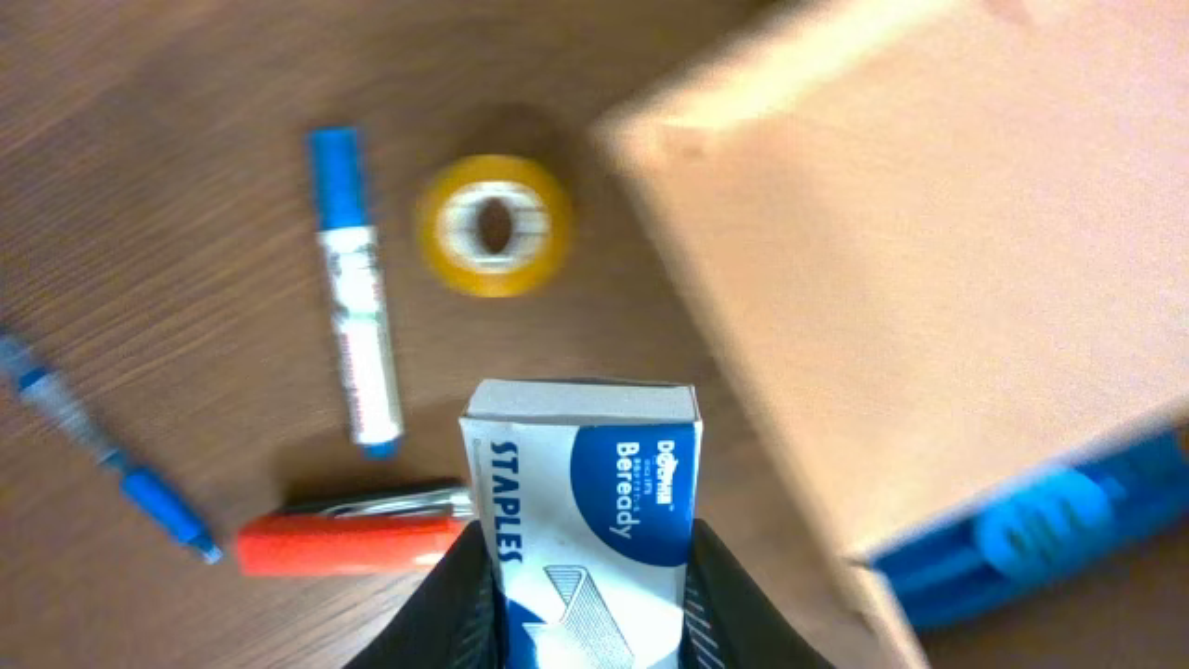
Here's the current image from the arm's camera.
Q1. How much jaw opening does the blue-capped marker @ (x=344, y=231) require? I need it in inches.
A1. about 0.8 in

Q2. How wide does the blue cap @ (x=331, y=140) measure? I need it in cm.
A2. about 1.8 cm

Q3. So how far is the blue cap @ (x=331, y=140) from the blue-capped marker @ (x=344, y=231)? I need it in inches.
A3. about 1.4 in

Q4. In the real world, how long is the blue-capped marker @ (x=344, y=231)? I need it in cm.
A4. about 14.3 cm

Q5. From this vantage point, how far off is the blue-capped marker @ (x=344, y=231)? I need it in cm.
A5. about 23.9 cm

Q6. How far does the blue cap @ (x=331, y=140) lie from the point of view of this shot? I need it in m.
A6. about 0.232 m

